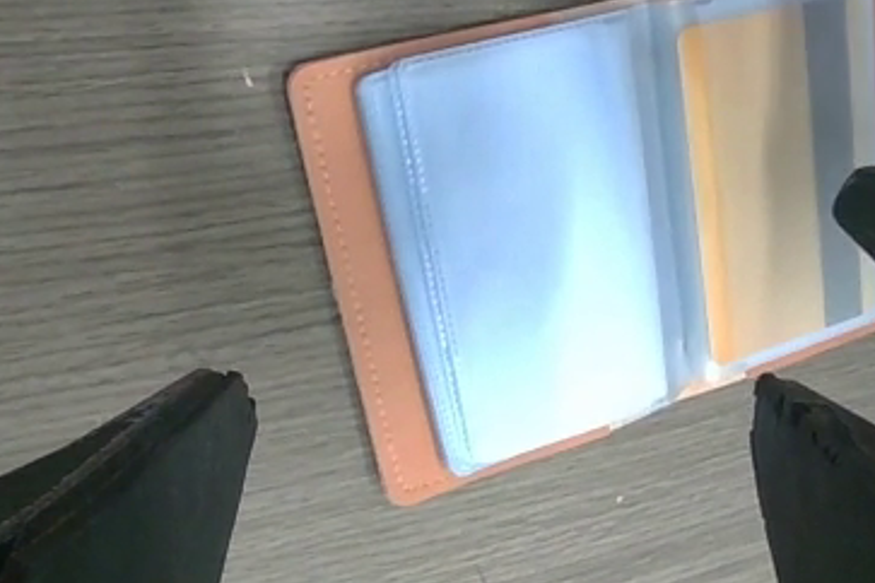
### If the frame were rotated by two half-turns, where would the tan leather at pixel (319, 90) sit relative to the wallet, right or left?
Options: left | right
left

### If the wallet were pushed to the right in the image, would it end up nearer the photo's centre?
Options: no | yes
no

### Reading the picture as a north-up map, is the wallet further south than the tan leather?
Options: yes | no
yes

